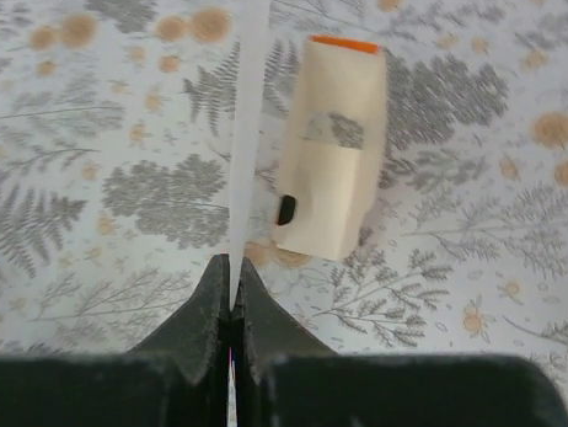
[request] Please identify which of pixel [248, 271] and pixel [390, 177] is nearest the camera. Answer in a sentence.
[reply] Pixel [248, 271] is nearer.
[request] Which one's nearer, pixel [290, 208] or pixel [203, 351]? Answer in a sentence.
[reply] Pixel [203, 351] is closer to the camera.
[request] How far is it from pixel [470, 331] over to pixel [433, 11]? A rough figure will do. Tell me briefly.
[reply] About 29 cm, straight-line.
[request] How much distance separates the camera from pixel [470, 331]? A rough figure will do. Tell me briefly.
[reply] Approximately 40 cm.
